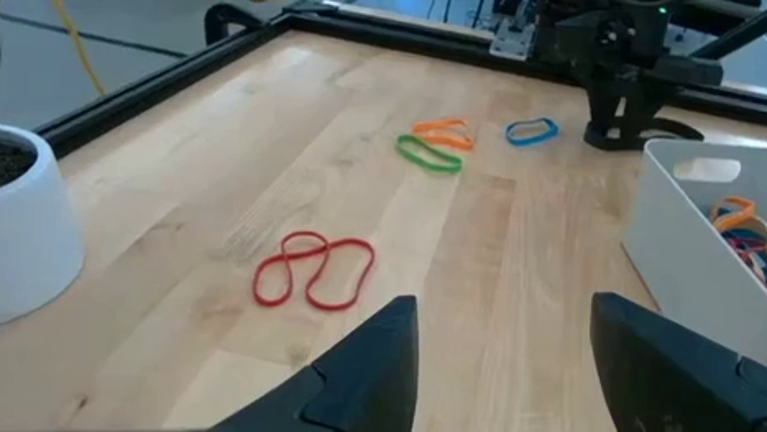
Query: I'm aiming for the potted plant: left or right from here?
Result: left
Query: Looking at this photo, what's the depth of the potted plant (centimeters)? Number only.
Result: 25.5
